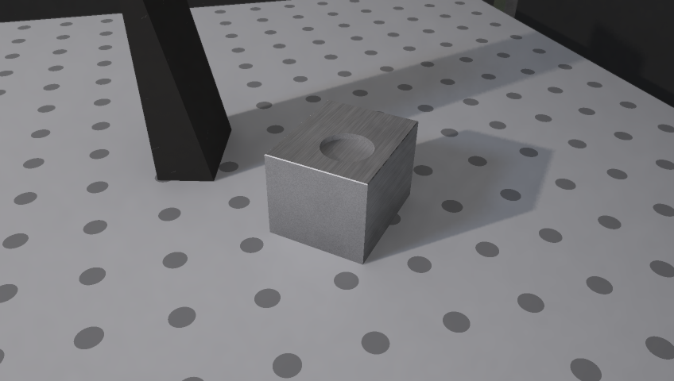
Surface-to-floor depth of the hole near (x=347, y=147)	0.004 m
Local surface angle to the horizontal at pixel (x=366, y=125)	0°
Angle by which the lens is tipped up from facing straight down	54°
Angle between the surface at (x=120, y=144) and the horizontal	0°
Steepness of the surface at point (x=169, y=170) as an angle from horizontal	90°
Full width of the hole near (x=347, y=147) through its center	0.036 m
